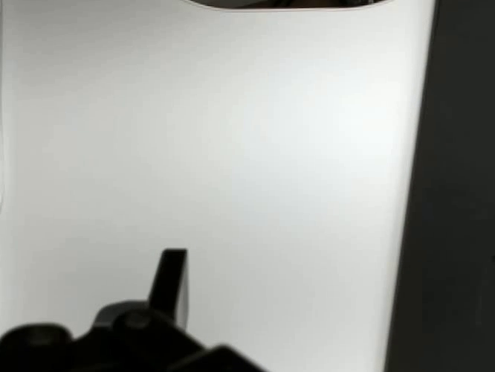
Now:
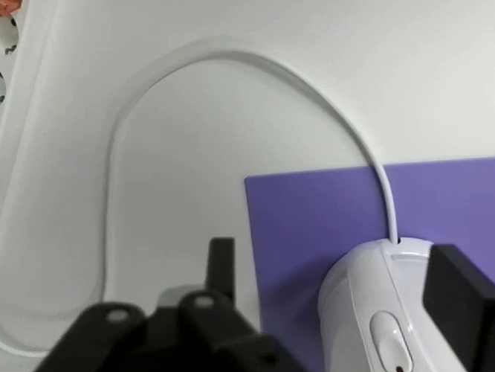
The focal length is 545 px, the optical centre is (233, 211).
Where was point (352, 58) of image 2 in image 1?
hidden
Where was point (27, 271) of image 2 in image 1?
out of view
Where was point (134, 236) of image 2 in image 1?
out of view
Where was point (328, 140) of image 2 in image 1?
out of view
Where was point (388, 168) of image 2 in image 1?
out of view
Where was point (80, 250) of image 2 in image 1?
out of view
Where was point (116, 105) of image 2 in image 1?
out of view
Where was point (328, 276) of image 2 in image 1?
out of view
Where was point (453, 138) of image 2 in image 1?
out of view
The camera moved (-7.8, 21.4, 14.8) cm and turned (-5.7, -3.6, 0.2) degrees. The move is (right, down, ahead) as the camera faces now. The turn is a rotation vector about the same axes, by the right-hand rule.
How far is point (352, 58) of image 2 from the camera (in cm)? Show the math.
Same point in image 1: hidden, so can't triangulate
Depth by eye ≈ 40.9 cm
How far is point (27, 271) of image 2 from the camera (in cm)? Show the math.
Same point in image 1: out of view, so can't triangulate
Depth by eye ≈ 53.0 cm
